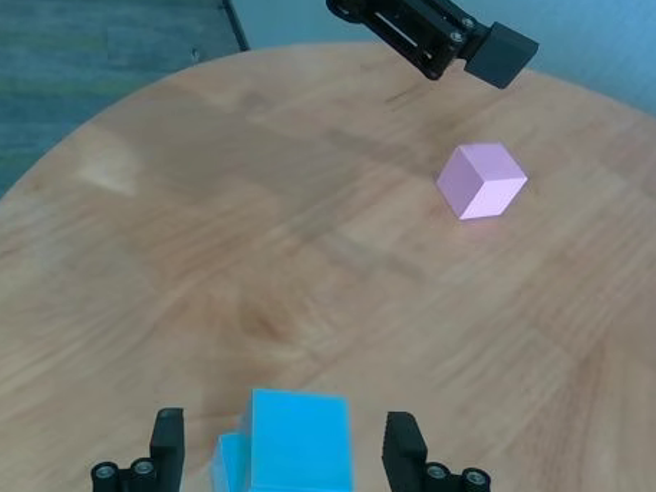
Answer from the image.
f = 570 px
Width across the pink cube, please.
Answer:
0.043 meters
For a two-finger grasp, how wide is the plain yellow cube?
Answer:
This image doesn't seem to have a plain yellow cube in it.
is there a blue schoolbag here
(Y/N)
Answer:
N
